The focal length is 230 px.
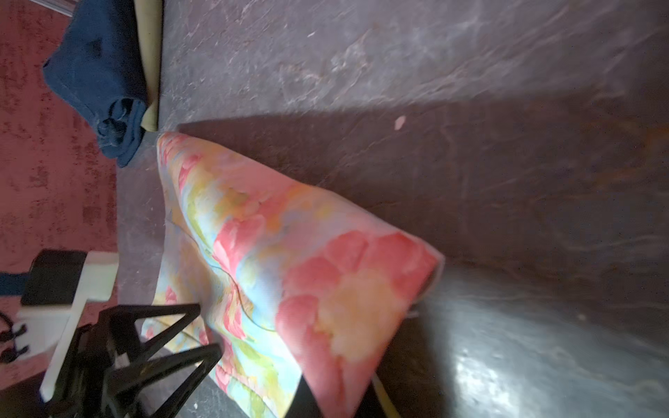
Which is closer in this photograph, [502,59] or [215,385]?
[502,59]

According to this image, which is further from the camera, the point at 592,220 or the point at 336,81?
the point at 336,81

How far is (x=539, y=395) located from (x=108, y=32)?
0.553 m

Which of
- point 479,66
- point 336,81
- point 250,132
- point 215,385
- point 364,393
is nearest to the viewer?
point 364,393

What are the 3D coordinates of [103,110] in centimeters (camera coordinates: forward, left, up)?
(35.3, 34.3, 13.3)

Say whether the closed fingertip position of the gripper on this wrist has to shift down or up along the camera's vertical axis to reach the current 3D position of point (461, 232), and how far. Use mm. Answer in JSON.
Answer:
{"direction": "up", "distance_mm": 38}

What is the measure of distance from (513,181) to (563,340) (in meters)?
0.063

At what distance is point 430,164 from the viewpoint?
125mm

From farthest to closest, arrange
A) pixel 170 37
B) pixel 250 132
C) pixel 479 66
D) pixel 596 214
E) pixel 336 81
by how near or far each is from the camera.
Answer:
pixel 170 37 > pixel 250 132 > pixel 336 81 > pixel 479 66 > pixel 596 214

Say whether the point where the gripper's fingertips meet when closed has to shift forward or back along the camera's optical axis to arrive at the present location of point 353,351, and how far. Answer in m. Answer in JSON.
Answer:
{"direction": "back", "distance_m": 0.020}

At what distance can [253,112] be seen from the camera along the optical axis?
0.712 feet

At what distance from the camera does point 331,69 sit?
16.3 centimetres

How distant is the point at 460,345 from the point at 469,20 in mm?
150

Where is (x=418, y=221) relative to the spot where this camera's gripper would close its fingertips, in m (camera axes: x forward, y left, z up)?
(0.034, -0.048, 0.042)

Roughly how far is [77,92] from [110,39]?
128 mm

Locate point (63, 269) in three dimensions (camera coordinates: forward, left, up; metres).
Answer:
(0.166, 0.190, -0.043)

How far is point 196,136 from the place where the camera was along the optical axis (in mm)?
287

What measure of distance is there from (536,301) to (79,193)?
0.791 m

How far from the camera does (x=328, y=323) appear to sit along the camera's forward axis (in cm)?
8.4

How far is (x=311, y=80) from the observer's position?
0.174 m

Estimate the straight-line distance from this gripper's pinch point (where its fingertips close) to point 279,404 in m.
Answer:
0.127

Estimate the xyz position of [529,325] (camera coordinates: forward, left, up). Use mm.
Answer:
(102, -87, -49)

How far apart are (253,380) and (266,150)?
18.3 centimetres

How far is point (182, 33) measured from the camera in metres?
0.307

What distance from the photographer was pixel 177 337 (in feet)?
0.987

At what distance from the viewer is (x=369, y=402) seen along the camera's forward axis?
0.196 ft

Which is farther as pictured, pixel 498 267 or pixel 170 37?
pixel 170 37
